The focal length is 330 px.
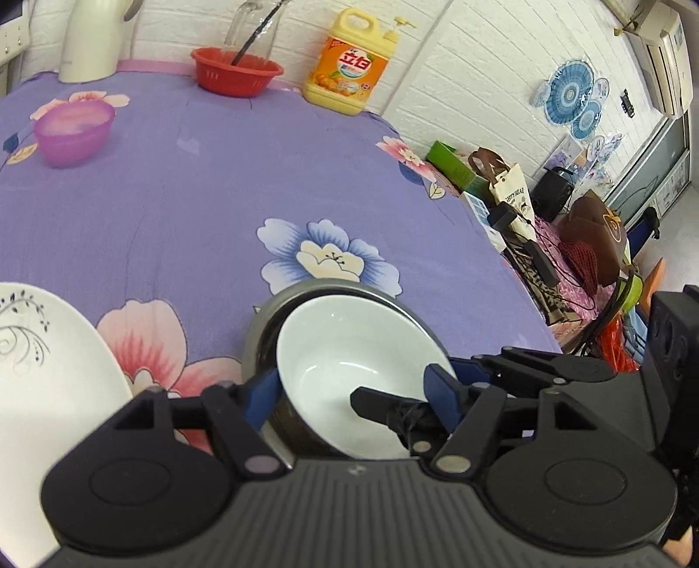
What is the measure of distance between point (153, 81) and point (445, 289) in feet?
1.941

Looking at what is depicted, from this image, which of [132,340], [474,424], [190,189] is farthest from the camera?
[190,189]

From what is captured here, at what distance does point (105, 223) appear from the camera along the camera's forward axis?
0.664 feet

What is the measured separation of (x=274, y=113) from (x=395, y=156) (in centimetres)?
23.4

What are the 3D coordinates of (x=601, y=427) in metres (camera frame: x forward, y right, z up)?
(0.063, 0.064, -0.036)

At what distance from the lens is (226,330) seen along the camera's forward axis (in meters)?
0.205

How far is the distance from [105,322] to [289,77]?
2.236 ft

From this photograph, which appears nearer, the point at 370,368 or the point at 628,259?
the point at 370,368

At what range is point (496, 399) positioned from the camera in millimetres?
89

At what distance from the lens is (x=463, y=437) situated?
0.227 feet

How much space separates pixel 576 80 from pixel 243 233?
1.305 metres

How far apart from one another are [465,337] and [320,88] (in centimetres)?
56.6

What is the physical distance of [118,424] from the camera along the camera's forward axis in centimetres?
6.5

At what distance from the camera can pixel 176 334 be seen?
0.184 m

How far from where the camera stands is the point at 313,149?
43.9cm

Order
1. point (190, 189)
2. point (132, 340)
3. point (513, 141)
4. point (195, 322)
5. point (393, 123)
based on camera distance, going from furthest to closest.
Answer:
point (513, 141)
point (393, 123)
point (190, 189)
point (195, 322)
point (132, 340)

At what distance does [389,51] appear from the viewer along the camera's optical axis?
1.796 ft

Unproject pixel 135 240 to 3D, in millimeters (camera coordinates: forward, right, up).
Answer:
(210, -177, 38)

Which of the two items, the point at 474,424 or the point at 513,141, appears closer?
the point at 474,424

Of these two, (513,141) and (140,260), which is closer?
(140,260)

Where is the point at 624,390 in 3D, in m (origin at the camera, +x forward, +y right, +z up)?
(0.126, 0.143, -0.054)

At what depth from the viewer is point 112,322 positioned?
0.164 meters

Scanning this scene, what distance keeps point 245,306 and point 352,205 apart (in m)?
0.207
